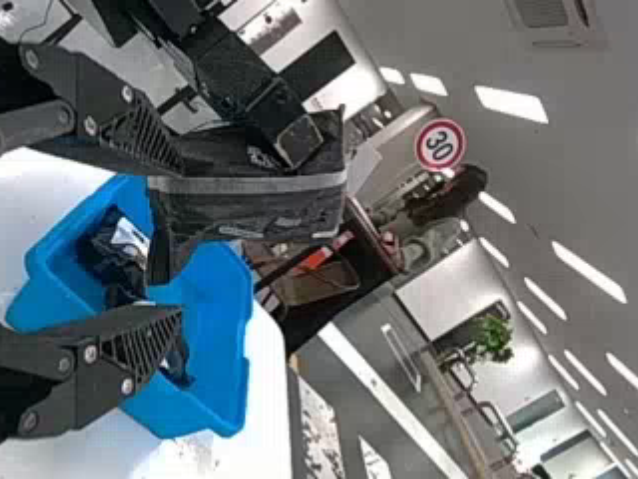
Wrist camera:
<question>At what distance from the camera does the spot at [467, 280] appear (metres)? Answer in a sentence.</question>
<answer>The depth of the spot at [467, 280] is 7.265 m.</answer>
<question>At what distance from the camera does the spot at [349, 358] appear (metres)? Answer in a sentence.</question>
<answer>The depth of the spot at [349, 358] is 4.054 m.</answer>
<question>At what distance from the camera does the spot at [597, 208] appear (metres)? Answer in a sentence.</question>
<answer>The depth of the spot at [597, 208] is 3.742 m.</answer>
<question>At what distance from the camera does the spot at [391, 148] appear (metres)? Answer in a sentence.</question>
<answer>The depth of the spot at [391, 148] is 5.701 m.</answer>
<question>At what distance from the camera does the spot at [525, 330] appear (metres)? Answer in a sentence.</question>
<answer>The depth of the spot at [525, 330] is 7.072 m.</answer>
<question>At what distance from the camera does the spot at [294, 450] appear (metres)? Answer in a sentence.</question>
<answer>The depth of the spot at [294, 450] is 2.185 m.</answer>
